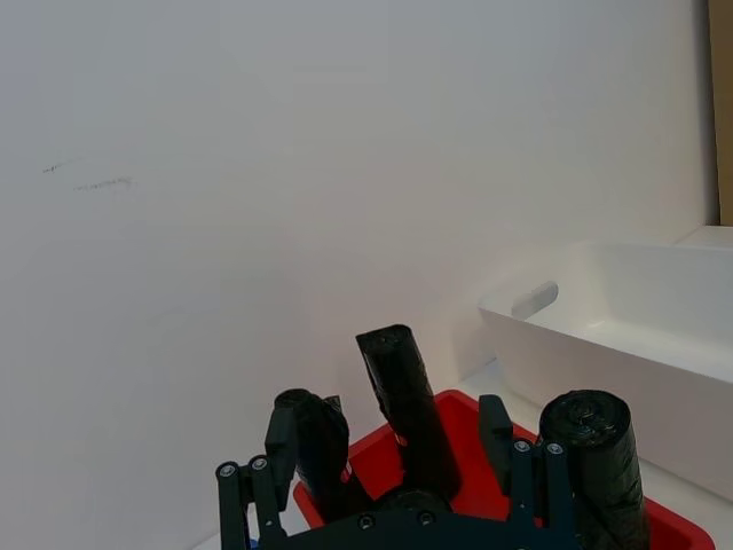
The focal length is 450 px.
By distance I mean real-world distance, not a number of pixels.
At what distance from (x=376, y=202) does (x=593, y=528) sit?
0.350 meters

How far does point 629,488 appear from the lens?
21.6cm

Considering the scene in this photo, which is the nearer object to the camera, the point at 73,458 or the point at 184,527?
the point at 73,458

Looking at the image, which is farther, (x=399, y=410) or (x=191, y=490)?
(x=191, y=490)

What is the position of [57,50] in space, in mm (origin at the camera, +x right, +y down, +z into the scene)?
(-244, -171, 351)

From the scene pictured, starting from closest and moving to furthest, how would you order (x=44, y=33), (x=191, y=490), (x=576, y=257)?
(x=44, y=33)
(x=191, y=490)
(x=576, y=257)

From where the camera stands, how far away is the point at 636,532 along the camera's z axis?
0.731ft

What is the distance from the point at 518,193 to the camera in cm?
57.5

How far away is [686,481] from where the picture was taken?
1.176ft

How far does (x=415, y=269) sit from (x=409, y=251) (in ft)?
0.076

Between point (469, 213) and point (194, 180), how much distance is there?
1.022 ft

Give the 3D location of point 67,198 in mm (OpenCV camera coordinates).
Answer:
(-247, -57, 366)

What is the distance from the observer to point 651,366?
0.326 meters

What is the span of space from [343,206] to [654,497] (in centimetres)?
37.4

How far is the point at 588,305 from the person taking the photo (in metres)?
0.584

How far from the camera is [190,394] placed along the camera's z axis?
0.429 m

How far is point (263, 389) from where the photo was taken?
0.460 meters

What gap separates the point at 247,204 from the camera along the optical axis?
430mm

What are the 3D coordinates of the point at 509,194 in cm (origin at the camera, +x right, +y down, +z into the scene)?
(17.7, -9.3, 56.8)

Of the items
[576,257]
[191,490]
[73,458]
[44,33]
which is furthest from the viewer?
[576,257]

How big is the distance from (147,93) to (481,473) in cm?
45.4

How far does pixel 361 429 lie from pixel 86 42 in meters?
0.456

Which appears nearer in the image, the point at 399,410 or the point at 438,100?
the point at 399,410
